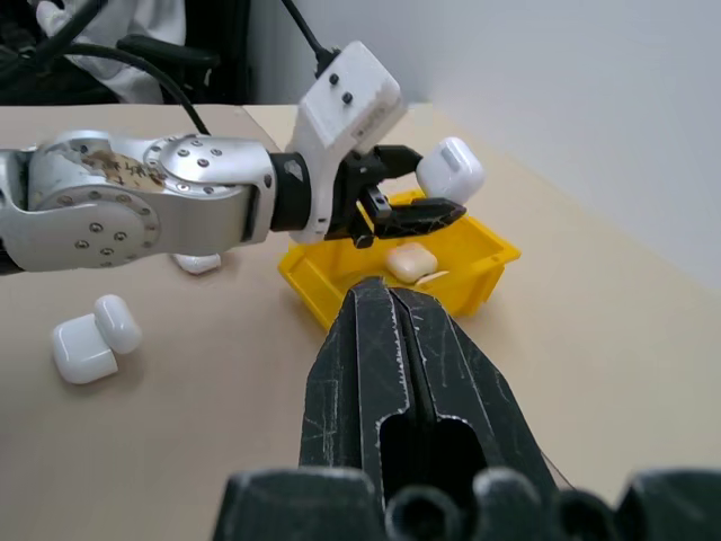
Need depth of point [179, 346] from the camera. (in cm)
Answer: 32.1 cm
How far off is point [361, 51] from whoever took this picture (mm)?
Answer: 231 mm
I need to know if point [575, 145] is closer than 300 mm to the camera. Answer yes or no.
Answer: no
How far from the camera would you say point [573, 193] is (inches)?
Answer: 25.2 in
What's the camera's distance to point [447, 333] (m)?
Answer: 0.073 m
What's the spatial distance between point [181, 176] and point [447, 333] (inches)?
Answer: 7.3 in
